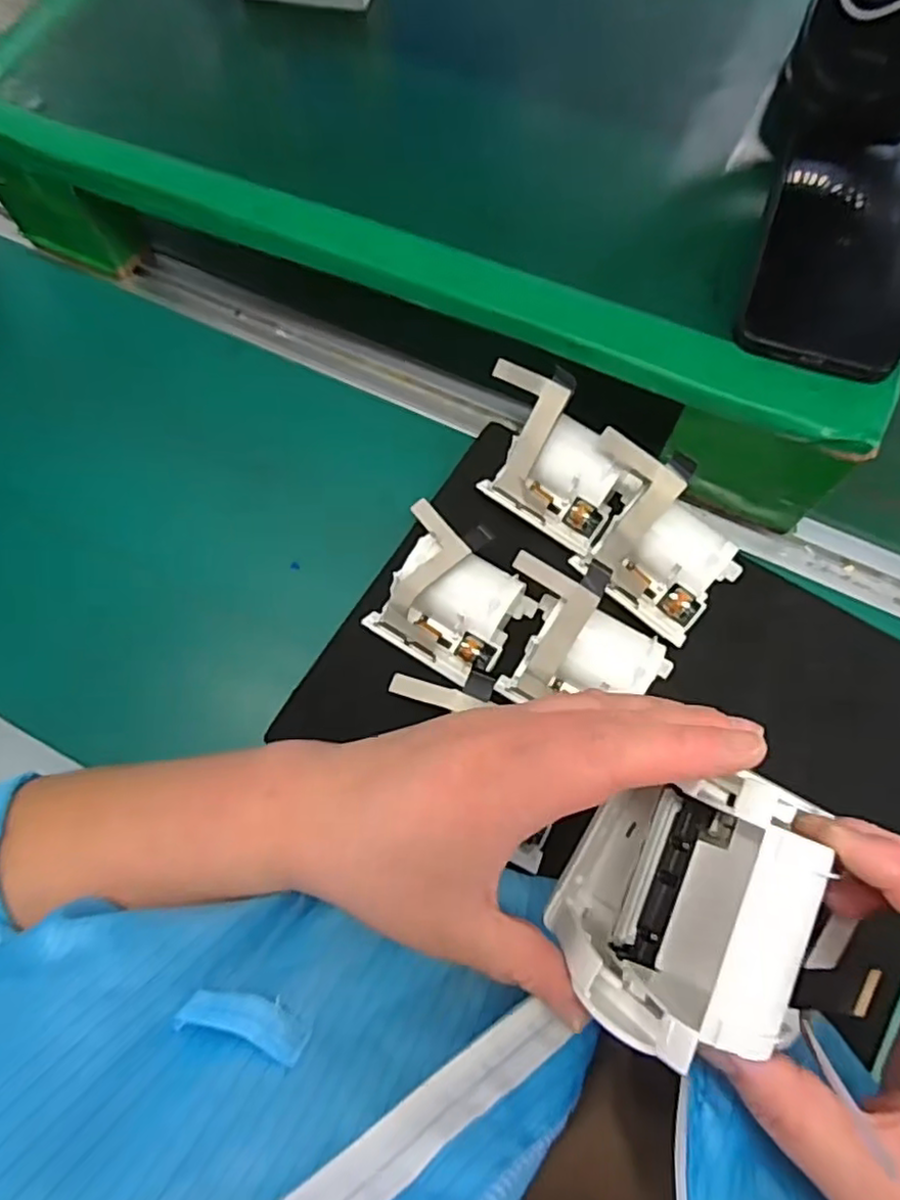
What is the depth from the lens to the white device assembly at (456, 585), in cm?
37.3
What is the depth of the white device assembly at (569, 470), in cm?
39.5
